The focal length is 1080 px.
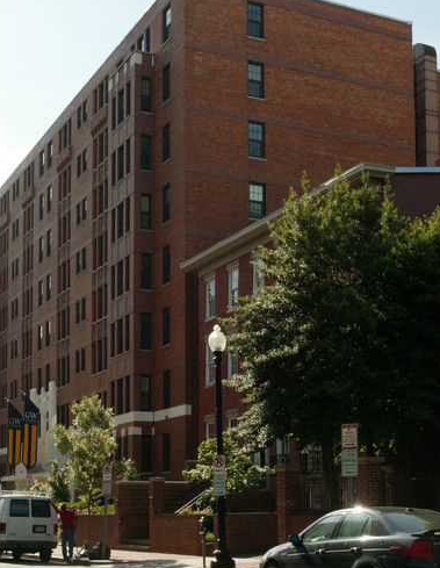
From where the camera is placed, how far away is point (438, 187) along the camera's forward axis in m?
36.9

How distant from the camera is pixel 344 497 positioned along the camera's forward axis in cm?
2767

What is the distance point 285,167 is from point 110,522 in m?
19.3

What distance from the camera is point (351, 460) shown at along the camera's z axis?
65.4ft

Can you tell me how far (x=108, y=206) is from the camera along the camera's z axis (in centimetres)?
5847

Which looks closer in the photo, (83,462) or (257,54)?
(83,462)

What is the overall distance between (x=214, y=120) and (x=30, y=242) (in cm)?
3032

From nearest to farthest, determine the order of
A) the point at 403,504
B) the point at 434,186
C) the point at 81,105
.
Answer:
the point at 403,504
the point at 434,186
the point at 81,105

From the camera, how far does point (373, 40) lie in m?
55.7

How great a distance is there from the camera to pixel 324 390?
81.6 feet

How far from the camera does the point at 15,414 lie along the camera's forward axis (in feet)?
178

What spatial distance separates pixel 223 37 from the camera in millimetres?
51289

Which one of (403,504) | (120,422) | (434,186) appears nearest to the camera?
(403,504)

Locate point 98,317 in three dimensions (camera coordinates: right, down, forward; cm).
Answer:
(-668, 184, 5998)

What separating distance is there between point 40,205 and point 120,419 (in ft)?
83.4

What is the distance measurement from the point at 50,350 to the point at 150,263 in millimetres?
19073

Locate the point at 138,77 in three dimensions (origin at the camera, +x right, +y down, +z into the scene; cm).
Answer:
(-406, -1032, 5421)

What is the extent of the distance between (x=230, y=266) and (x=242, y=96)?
10.1 metres

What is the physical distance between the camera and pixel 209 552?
106ft

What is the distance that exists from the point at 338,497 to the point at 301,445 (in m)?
2.06

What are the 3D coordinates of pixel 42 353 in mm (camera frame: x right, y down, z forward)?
(-11722, 4593, 72456)

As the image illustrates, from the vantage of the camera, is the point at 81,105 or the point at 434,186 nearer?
the point at 434,186

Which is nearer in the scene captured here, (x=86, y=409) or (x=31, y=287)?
(x=86, y=409)
